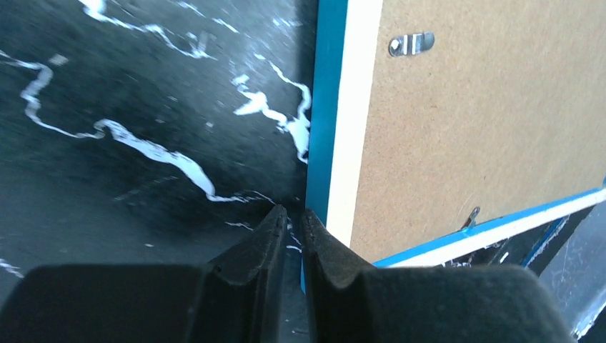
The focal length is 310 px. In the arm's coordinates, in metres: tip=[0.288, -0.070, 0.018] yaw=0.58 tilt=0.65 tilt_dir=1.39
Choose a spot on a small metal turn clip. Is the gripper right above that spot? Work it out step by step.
Small metal turn clip: pixel (409, 44)
Going straight down, the gripper lands at: (289, 207)
Gap right in the picture ≈ 0.057 m
Gap up in the picture ≈ 0.074 m
Picture right, in the arm's axes = (cos(yaw), sin(yaw)) = (cos(0.58), sin(0.58)) = (0.836, 0.548)
Picture up, in the arm's axes = (-sin(yaw), cos(yaw)) = (-0.548, 0.836)
Move = gap right × picture right + gap up × picture up = 0.057 × (0.836, 0.548) + 0.074 × (-0.548, 0.836) = (0.007, 0.093) m
Target = tip + move = (0.288, -0.070) + (0.007, 0.093) = (0.295, 0.023) m
Length of the move = √(0.007² + 0.093²) = 0.093 m
Lined up (within 0.02 m)? 0.093 ≥ 0.02, so no
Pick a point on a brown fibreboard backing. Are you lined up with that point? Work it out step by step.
Brown fibreboard backing: pixel (484, 138)
Going straight down, the gripper lands at: (289, 207)
Gap right in the picture ≈ 0.130 m
Gap up in the picture ≈ 0.020 m
Picture right, in the arm's axes = (cos(yaw), sin(yaw)) = (cos(0.58), sin(0.58)) = (0.836, 0.548)
Picture up, in the arm's axes = (-sin(yaw), cos(yaw)) = (-0.548, 0.836)
Move = gap right × picture right + gap up × picture up = 0.130 × (0.836, 0.548) + 0.020 × (-0.548, 0.836) = (0.098, 0.088) m
Target = tip + move = (0.288, -0.070) + (0.098, 0.088) = (0.386, 0.018) m
Length of the move = √(0.098² + 0.088²) = 0.132 m
Lined up (within 0.02 m)? 0.132 ≥ 0.02, so no
